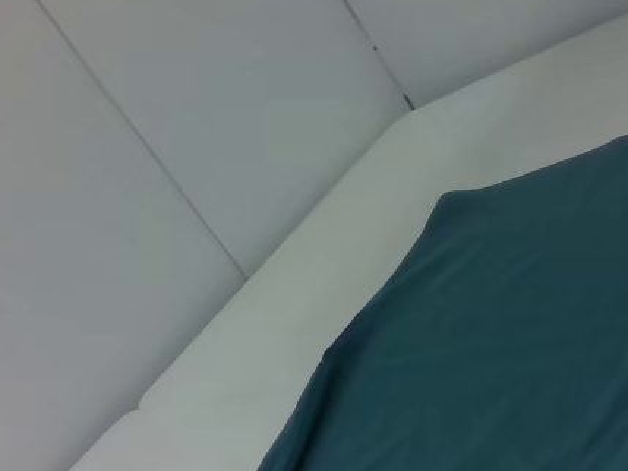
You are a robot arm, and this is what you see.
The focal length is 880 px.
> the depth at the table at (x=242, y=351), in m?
0.848
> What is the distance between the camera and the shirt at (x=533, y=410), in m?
0.476
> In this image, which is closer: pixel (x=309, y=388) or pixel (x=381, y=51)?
pixel (x=309, y=388)
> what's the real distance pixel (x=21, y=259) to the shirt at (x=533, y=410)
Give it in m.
0.602
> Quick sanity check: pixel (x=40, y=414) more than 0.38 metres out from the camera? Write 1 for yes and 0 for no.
1
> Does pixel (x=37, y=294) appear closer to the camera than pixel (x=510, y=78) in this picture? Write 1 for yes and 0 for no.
1
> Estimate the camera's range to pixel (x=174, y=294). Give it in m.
1.010
